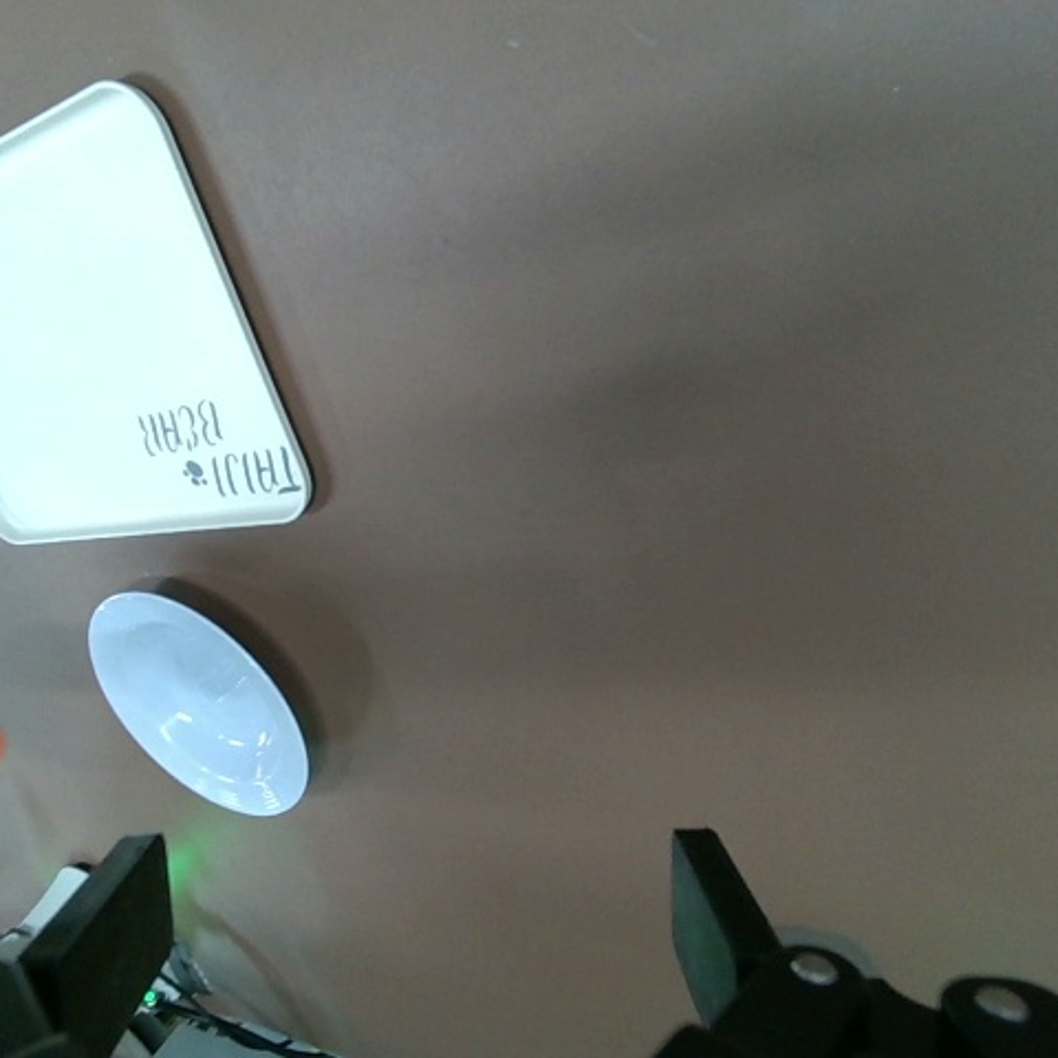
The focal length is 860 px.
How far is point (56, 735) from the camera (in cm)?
90.7
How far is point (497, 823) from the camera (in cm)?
61.8
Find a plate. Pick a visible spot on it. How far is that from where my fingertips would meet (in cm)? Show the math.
Where the fingertips would meet: pixel (423, 843), depth ~ 16.4 cm
Plate: pixel (199, 706), depth ~ 71.0 cm
Ahead = object depth - fingertip depth = 71.0 - 16.4 = 54.6 cm
Right of the fingertips ~ -22.3 cm
Down from the fingertips ~ 8.6 cm
Straight-line distance = sqrt(ahead**2 + right**2 + down**2) = sqrt(54.6**2 + (-22.3)**2 + 8.6**2) = 59.6 cm
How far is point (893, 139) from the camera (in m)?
0.309
